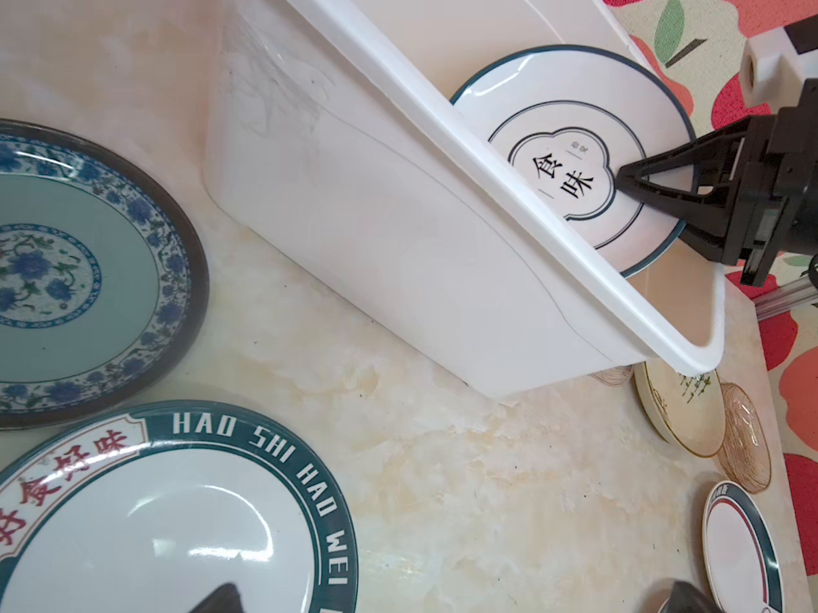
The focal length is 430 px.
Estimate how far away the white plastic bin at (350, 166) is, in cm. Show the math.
Physical size ~ 25.9 cm
Edge pixels: (221, 53), (638, 361)
Apparent size = sqrt((638 - 221)**2 + (361 - 53)**2) = 518 px
Depth = focal length * physical size / apparent size = 430 * 25.9 / 518 = 21.5 cm
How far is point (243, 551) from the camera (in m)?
0.240
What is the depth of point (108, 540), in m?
0.207
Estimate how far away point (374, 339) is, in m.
0.331
